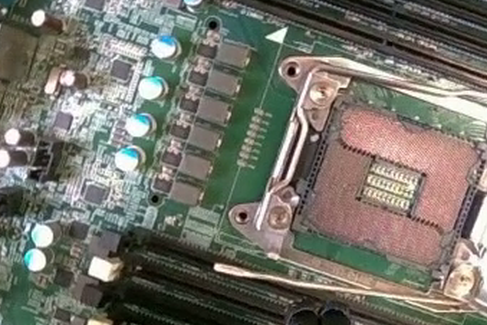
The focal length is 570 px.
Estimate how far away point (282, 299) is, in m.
0.208
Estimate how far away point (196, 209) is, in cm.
20.8
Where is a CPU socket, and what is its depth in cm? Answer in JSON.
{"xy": [394, 179], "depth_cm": 20.6}
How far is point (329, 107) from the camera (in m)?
0.202
